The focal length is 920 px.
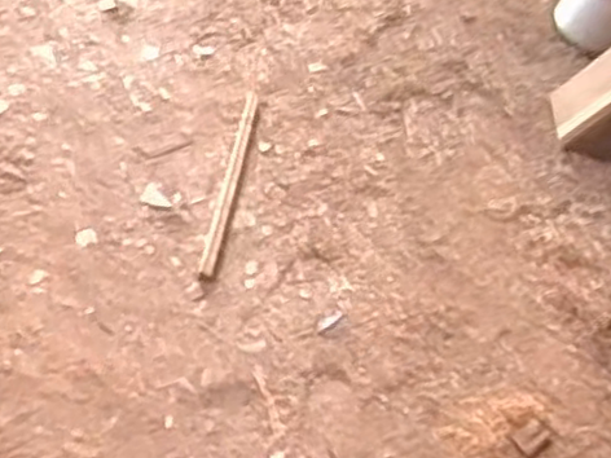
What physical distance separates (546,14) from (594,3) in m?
0.12

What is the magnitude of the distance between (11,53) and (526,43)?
106.5 cm

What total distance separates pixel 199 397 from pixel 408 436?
1.181 ft

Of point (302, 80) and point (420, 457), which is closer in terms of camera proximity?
point (420, 457)

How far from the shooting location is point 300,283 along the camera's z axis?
1.69 metres

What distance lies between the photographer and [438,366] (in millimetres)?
1640

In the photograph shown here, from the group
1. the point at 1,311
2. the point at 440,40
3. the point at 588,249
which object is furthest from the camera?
the point at 440,40

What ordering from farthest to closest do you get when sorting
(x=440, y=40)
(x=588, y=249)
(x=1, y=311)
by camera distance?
(x=440, y=40) → (x=588, y=249) → (x=1, y=311)

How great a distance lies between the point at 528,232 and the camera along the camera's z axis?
5.855 ft

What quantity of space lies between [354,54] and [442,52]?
18.5 centimetres

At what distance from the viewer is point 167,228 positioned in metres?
1.70

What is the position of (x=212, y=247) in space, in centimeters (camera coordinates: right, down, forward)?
(-17.3, 3.5, 169.1)

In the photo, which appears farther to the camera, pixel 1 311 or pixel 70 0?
pixel 70 0

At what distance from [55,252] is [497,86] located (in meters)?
0.97

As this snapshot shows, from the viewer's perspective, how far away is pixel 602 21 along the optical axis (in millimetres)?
1852

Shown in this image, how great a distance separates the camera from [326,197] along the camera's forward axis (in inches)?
69.98

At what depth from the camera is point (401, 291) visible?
1.70 m

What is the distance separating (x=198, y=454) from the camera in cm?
148.3

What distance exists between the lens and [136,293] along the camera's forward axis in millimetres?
1619

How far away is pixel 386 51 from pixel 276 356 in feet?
2.44

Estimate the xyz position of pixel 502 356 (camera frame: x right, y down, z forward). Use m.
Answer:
(0.342, 0.223, 1.655)

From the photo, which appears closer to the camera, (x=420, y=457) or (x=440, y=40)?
(x=420, y=457)

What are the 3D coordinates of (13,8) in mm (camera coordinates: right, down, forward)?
(-618, -468, 1885)
